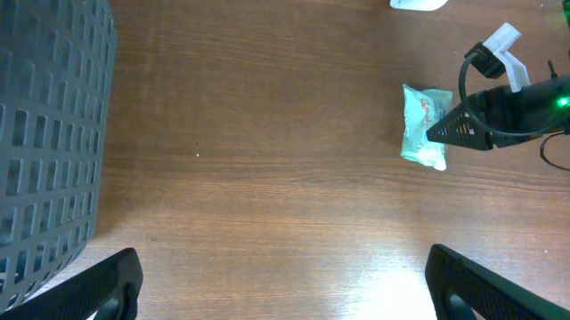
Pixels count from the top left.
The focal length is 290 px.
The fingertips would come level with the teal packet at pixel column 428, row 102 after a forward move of 14 in.
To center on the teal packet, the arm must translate right.
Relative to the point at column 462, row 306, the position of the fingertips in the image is higher.
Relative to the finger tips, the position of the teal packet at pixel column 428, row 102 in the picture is higher.
